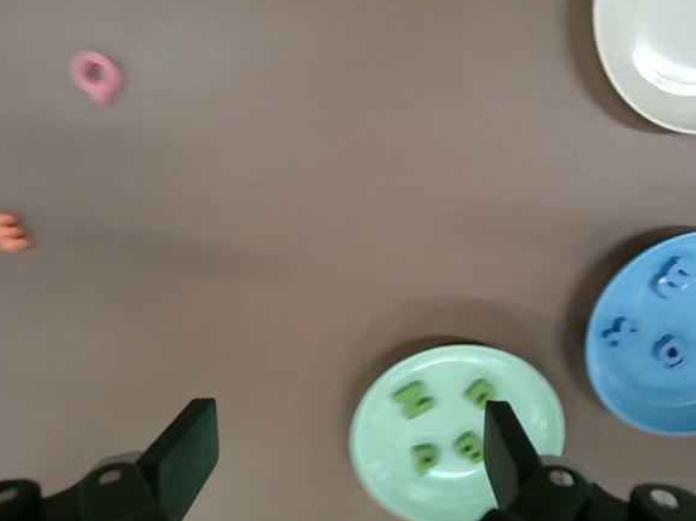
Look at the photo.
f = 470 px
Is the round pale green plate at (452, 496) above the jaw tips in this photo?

no

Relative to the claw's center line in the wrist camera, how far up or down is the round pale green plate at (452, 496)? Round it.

down by 22cm

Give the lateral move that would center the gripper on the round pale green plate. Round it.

right by 8cm

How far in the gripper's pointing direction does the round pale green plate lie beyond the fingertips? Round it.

about 29cm

